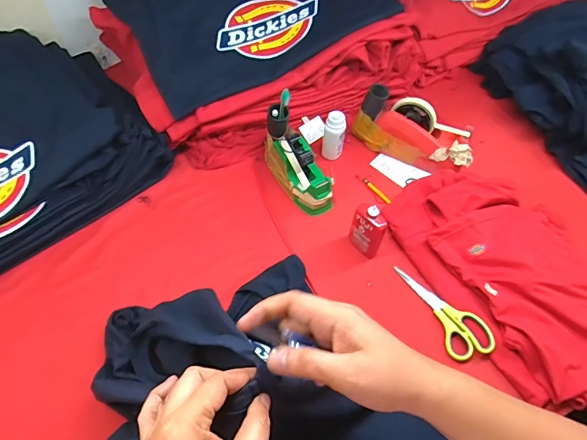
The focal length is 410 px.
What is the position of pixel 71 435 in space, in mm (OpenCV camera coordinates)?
(-302, 293, 560)

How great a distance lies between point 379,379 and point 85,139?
0.65 m

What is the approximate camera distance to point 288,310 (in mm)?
347

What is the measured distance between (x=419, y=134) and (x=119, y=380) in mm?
652

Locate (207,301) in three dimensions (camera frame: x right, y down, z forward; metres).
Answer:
(-0.110, 0.104, 0.527)

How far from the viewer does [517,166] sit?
0.80 m

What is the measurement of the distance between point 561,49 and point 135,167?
88.6 centimetres

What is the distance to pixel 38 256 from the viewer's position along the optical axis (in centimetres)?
69.4

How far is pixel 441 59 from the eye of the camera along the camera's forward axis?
0.96 meters

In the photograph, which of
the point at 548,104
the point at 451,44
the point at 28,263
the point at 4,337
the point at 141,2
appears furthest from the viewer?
the point at 451,44

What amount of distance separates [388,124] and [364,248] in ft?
0.91

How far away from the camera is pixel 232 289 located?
67.6cm

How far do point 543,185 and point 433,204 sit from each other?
232 millimetres

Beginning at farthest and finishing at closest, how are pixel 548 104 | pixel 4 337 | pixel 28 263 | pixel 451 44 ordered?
1. pixel 451 44
2. pixel 548 104
3. pixel 28 263
4. pixel 4 337

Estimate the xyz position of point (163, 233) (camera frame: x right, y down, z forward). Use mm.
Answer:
(-230, 25, 728)

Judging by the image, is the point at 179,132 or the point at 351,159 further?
the point at 351,159

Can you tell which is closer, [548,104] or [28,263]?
[28,263]

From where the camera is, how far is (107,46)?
90.5 cm

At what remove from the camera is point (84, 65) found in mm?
901

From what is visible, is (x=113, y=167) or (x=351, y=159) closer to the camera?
(x=113, y=167)

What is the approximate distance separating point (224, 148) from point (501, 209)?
0.53 metres

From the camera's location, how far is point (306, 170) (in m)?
0.77

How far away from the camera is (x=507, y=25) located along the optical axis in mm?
935
